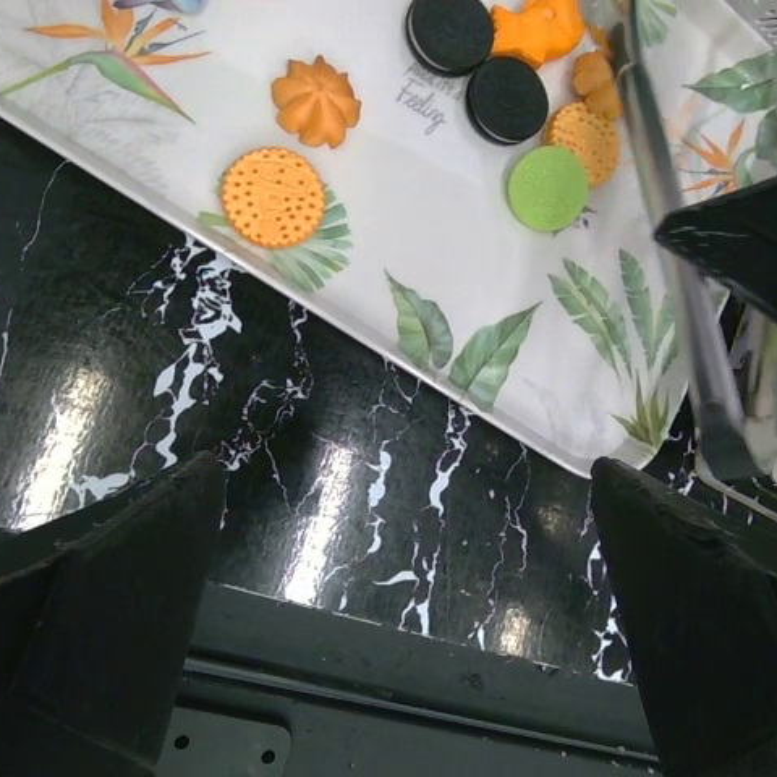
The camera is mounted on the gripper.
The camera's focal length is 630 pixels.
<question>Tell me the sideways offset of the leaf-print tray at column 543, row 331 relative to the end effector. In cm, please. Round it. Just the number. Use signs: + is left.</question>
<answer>-7</answer>
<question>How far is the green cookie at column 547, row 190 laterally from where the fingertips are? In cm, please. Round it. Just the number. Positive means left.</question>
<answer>-7</answer>
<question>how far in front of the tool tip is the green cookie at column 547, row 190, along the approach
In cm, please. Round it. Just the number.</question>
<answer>22</answer>
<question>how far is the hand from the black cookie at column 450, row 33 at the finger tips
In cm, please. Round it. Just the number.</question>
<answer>27</answer>
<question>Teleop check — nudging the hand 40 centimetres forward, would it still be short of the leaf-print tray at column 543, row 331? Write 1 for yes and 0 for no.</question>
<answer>0</answer>
